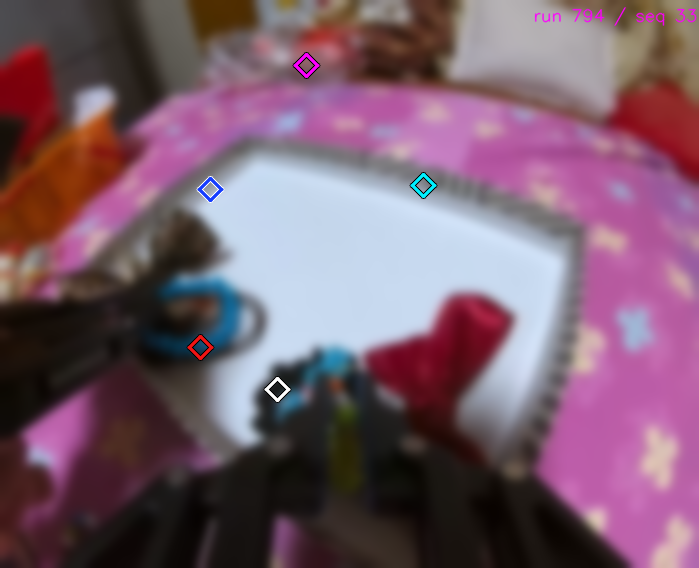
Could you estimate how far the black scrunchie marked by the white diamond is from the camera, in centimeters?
15.7 centimetres.

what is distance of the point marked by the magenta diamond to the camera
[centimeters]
64.6 centimetres.

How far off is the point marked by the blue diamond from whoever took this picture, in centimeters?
30.3 centimetres.

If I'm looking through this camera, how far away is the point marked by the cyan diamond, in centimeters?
24.3 centimetres.

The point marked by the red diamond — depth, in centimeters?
17.9 centimetres.

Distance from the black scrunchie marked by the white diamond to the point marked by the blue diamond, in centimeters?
23.5 centimetres.

